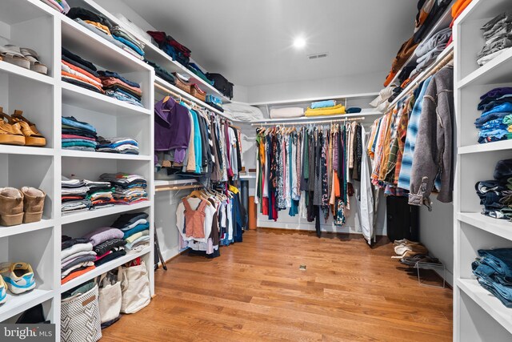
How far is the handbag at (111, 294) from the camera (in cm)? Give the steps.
Edges: (110, 270), (109, 325)
Actual size ≈ 36.6 cm
Size in pixels = √((110 - 109)² + (325 - 270)²) = 55 px
Focal length ≈ 220 px
Distance = focal length · actual size / size in pixels = 220 · 36.6 / 55 = 146.4 cm
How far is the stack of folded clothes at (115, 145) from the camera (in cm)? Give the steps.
Edges: (97, 144), (139, 147)
Actual size ≈ 31.3 cm
Size in pixels = √((139 - 97)² + (147 - 144)²) = 42 px
Distance = focal length · actual size / size in pixels = 220 · 31.3 / 42 = 164.0 cm
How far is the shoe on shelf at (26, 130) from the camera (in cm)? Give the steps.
Edges: (14, 110), (42, 146)
Actual size ≈ 23.2 cm
Size in pixels = √((42 - 14)² + (146 - 110)²) = 46 px
Distance = focal length · actual size / size in pixels = 220 · 23.2 / 46 = 111.0 cm
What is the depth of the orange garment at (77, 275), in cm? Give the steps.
Edges: (60, 282), (94, 265)
Actual size ≈ 21.6 cm
Size in pixels = √((94 - 60)² + (282 - 265)²) = 38 px
Distance = focal length · actual size / size in pixels = 220 · 21.6 / 38 = 125.1 cm
